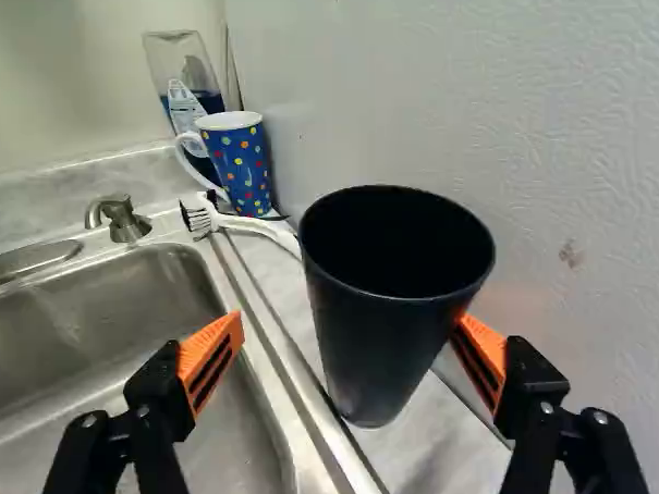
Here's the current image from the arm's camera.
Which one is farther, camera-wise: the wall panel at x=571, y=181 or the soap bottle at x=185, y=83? The soap bottle
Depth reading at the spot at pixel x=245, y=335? 26.8 cm
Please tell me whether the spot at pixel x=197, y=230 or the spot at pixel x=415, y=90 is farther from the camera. The spot at pixel x=197, y=230
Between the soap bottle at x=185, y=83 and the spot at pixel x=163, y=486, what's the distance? 46.5 cm
